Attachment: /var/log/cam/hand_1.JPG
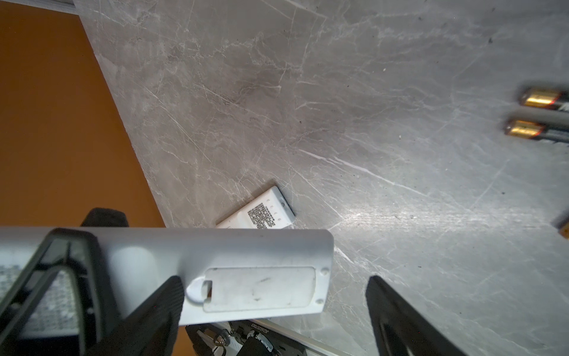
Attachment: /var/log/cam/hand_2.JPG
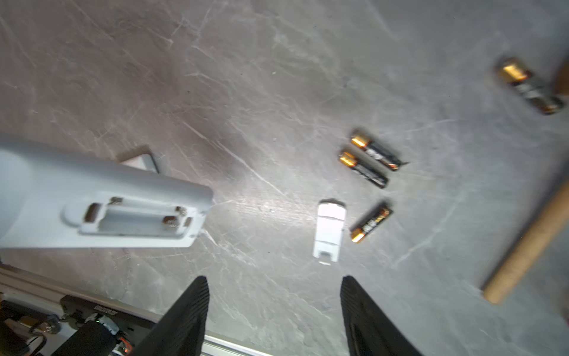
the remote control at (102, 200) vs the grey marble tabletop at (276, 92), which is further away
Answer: the grey marble tabletop
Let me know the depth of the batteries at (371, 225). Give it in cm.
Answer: 17.7 cm
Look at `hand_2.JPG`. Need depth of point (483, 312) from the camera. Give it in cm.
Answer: 18.6 cm
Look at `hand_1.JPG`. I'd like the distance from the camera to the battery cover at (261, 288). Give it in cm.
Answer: 10.7 cm
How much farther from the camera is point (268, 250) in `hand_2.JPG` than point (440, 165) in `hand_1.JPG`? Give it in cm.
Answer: 6.6 cm
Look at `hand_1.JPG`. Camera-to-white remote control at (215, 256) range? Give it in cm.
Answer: 10.0 cm
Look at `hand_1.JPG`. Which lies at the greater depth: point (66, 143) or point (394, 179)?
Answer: point (66, 143)
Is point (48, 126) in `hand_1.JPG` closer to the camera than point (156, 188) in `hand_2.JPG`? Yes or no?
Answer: no
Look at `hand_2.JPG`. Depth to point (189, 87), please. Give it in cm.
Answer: 19.0 cm
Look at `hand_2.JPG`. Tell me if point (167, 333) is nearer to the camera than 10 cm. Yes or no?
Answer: yes
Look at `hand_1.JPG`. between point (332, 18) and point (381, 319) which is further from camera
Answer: point (332, 18)
